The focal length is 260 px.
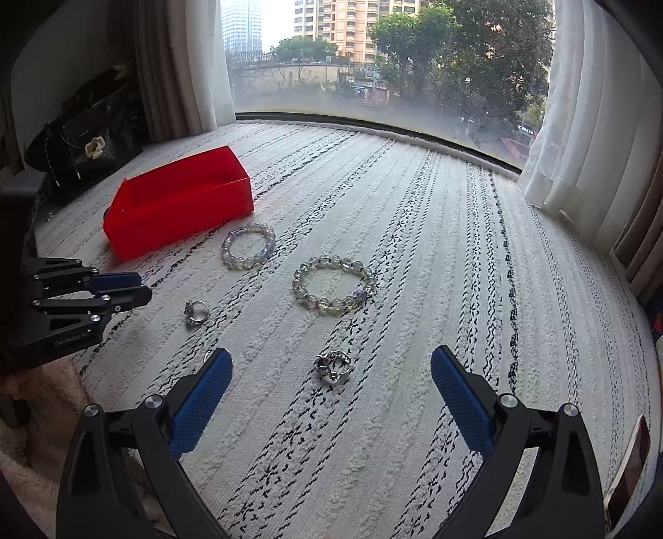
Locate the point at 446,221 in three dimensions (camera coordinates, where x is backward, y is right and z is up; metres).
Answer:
(-0.325, 0.163, 0.076)

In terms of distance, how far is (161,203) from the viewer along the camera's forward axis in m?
0.349

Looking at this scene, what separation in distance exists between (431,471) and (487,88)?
0.717 meters

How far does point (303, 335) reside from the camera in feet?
0.664

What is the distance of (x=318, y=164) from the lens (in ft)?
1.435

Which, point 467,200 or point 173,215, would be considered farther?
point 467,200

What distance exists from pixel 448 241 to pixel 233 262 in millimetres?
253

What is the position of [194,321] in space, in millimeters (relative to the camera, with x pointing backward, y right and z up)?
(-202, -119, -40)

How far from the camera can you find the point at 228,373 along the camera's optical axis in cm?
10.3

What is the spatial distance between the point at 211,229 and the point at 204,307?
12.5cm

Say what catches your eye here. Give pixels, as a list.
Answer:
- ring (333, 367)
- black handbag (83, 144)

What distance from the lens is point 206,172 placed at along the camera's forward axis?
0.391 m

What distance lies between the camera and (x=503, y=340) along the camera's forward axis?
0.647 ft

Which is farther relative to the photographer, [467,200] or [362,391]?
[467,200]

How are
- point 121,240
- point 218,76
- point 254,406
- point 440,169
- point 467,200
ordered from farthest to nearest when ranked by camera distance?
point 218,76
point 440,169
point 467,200
point 121,240
point 254,406

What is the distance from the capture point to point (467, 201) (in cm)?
37.5

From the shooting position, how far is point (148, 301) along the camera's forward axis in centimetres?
18.1

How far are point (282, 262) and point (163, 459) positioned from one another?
22.6cm
